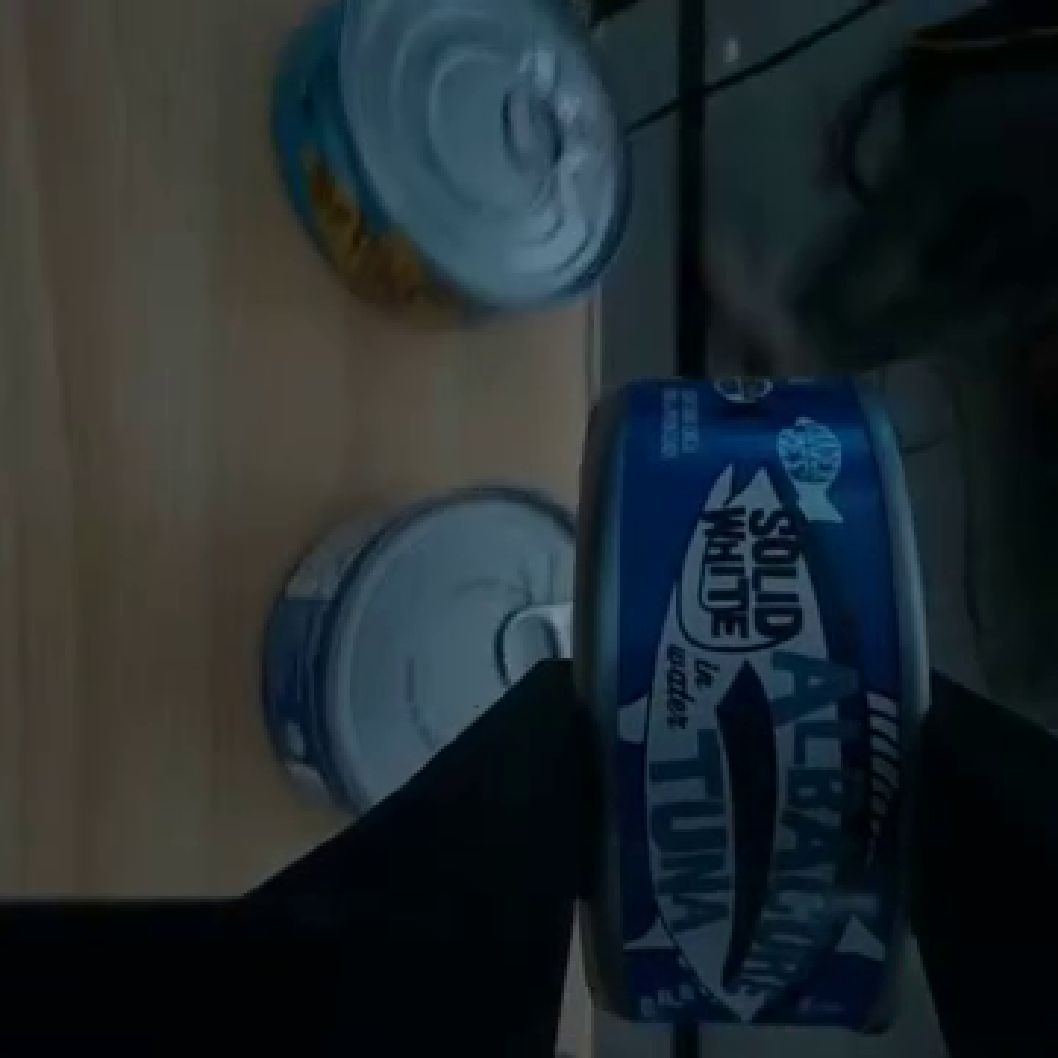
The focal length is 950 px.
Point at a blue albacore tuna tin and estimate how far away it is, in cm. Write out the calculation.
Pixel: (745, 706)
Edges: (590, 706), (925, 712)
Size in the image = sqrt((925 - 590)^2 + (712 - 706)^2) = 335 px
Actual size ≈ 3.1 cm
Distance = focal length * actual size / size in the image = 950 * 3.1 / 335 = 8.8 cm
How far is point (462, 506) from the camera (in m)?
0.221
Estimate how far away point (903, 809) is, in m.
0.088
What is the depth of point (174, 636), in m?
0.202
